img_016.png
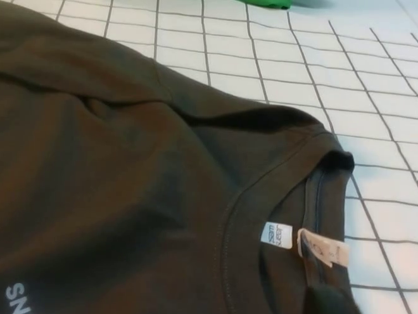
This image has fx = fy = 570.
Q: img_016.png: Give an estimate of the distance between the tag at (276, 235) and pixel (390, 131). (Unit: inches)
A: 6.9 in
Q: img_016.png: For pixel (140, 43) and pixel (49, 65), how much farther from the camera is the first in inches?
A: 3.0 in
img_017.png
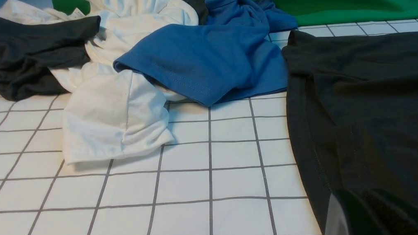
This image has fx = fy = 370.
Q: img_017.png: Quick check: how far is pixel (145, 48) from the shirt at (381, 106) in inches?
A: 10.8 in
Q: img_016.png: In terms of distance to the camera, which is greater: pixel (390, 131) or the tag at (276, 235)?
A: pixel (390, 131)
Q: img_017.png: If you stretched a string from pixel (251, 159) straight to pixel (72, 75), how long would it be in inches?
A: 10.2 in
